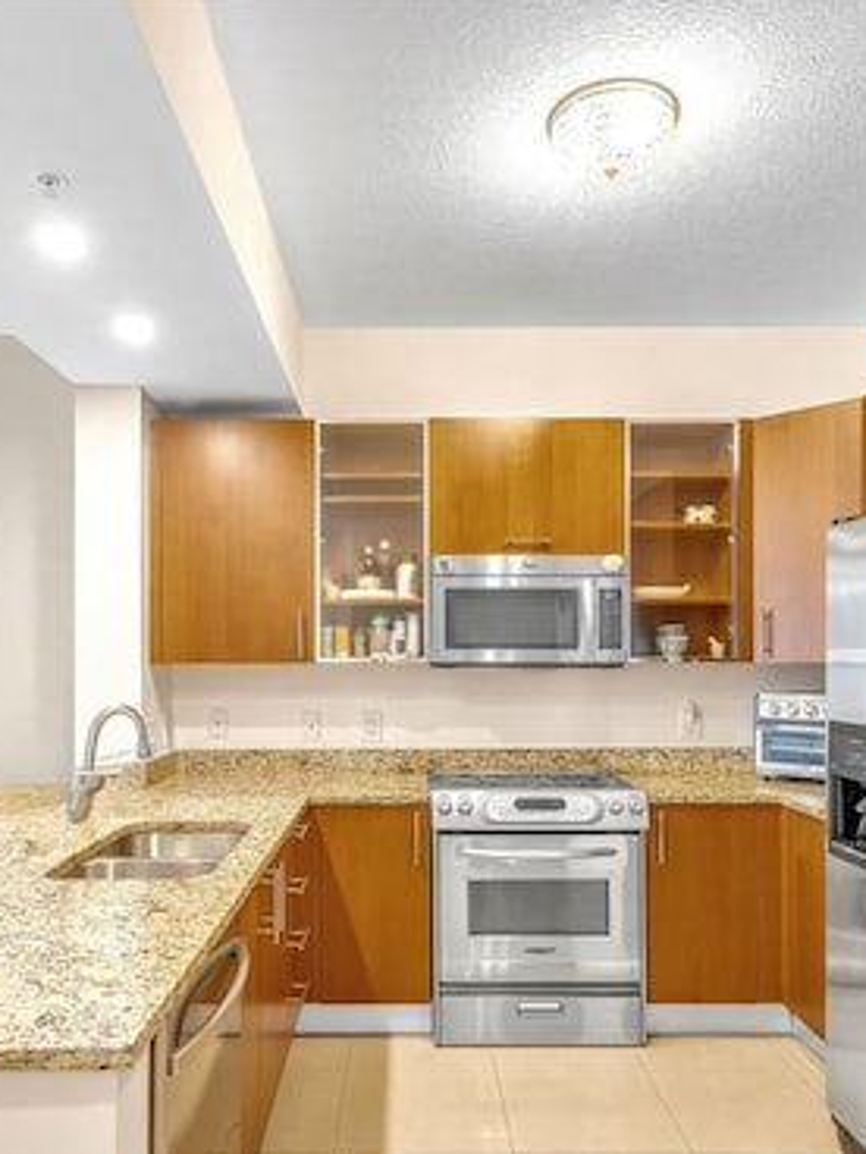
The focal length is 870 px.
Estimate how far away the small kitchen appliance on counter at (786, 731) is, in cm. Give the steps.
Edges: (789, 691), (789, 780)
True size: about 33.1 cm
Size in pixels = 780 - 691 = 89 px
Distance from the camera = focal length * true size / size in pixels = 870 * 33.1 / 89 = 323.6 cm
